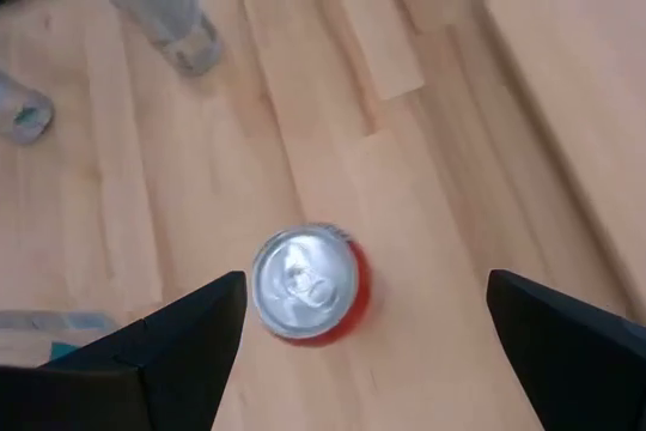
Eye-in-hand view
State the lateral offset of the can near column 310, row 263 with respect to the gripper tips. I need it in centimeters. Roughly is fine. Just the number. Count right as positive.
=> -2
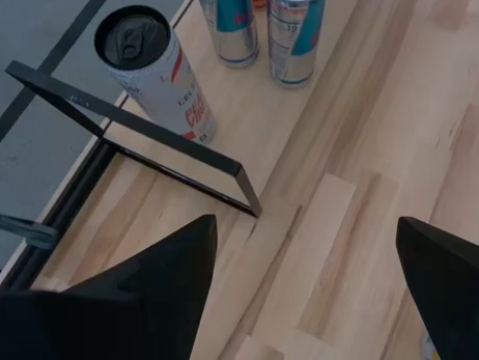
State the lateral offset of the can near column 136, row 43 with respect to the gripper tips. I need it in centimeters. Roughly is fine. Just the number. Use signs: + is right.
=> -12
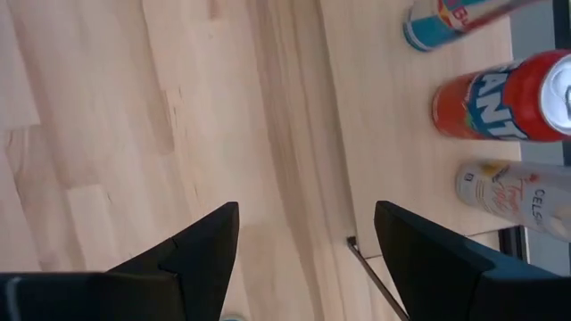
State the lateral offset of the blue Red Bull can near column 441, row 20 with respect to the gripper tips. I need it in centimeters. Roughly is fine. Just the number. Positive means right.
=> 12
